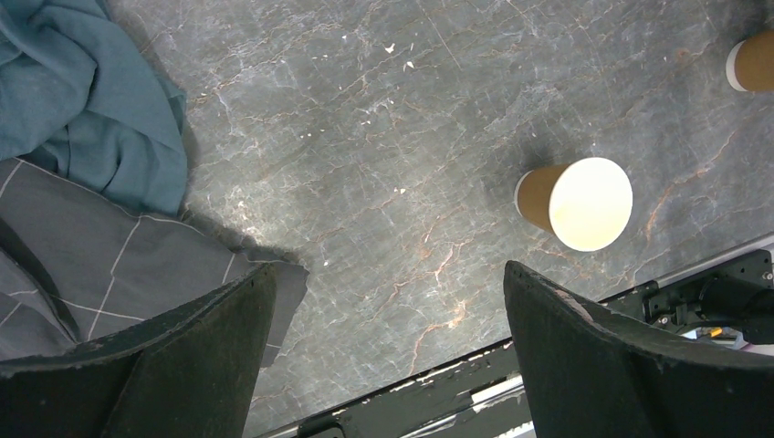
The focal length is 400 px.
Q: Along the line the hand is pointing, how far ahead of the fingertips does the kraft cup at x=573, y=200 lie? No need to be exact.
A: About 0.16 m.
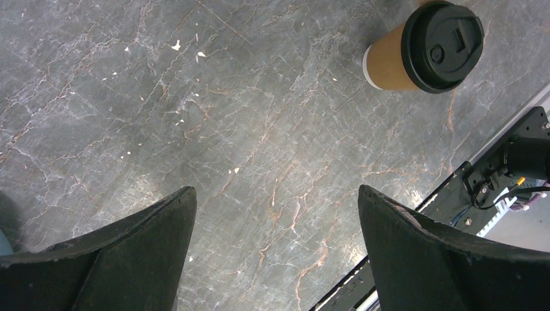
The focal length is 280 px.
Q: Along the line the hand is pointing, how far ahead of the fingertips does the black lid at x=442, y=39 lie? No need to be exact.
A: About 0.17 m.
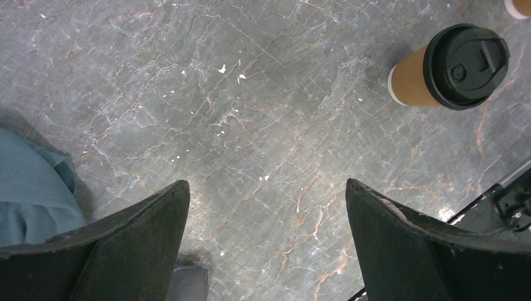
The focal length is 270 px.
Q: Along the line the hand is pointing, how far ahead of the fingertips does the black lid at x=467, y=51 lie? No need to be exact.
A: About 0.17 m.
